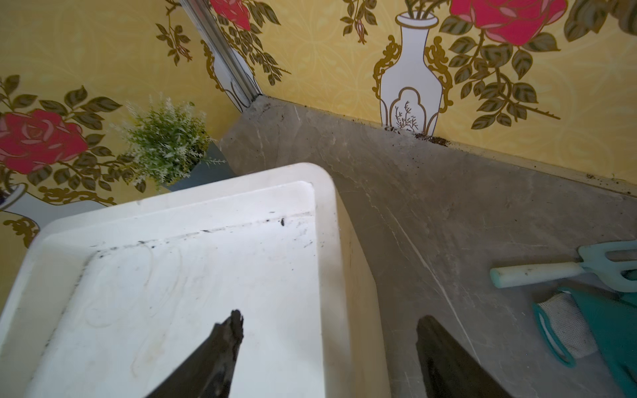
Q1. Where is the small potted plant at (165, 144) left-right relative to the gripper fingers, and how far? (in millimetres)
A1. left by 262 mm

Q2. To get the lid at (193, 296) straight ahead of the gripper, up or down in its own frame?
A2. down

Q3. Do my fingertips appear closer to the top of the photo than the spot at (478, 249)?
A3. no

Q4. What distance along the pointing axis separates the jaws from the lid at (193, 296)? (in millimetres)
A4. about 61 mm

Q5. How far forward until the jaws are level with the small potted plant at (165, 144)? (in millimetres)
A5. about 295 mm

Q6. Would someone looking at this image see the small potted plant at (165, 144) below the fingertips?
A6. no

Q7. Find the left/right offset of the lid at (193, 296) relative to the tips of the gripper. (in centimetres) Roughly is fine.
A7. left by 10 cm

